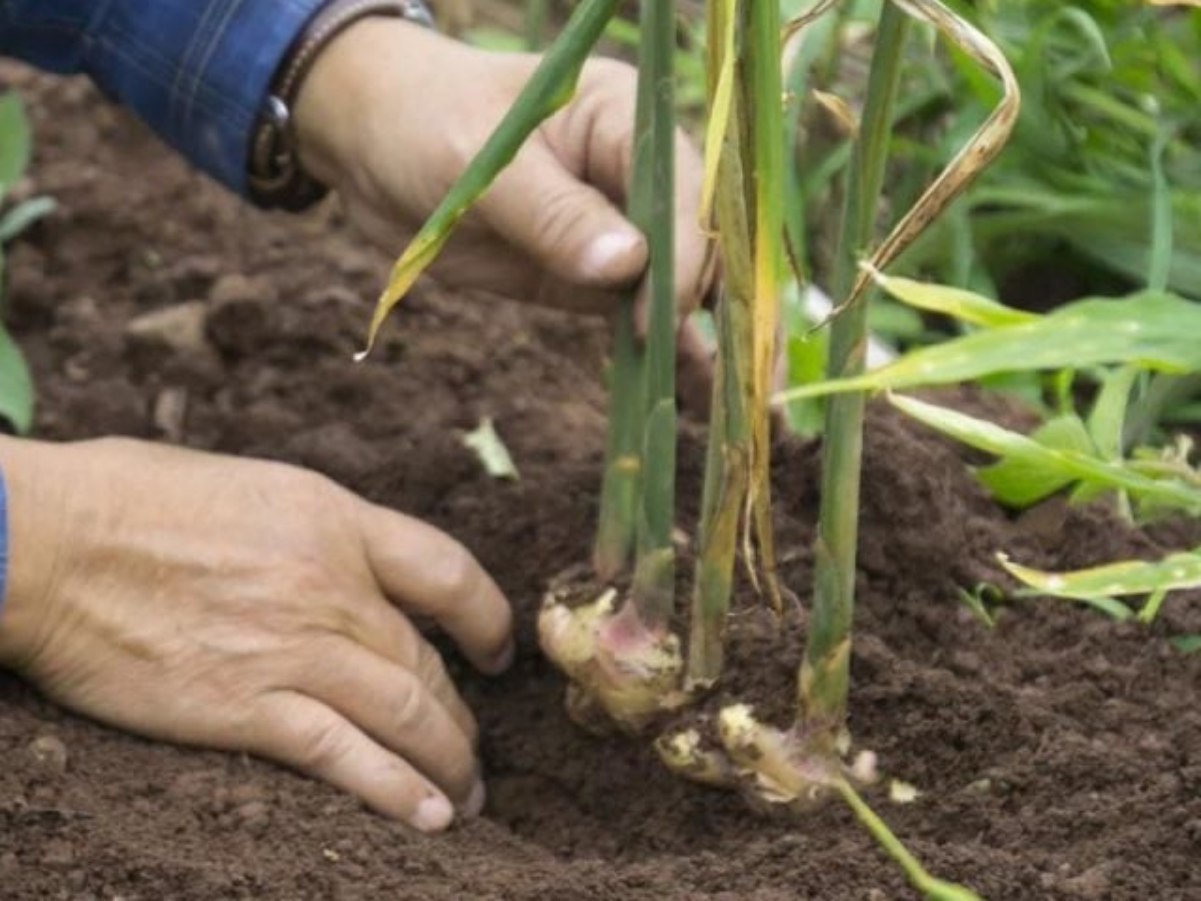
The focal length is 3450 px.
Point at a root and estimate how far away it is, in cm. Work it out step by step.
Pixel: (767, 762)
Edge pixels: (655, 745), (878, 777)
Size in pixels = √((878 - 655)² + (777 - 745)²) = 225 px
Physical size ≈ 8.5 cm
Depth = focal length · physical size / size in pixels = 3450 · 8.5 / 225 = 130.3 cm
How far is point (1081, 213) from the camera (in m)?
1.663
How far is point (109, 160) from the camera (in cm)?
189.2
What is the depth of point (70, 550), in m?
1.392
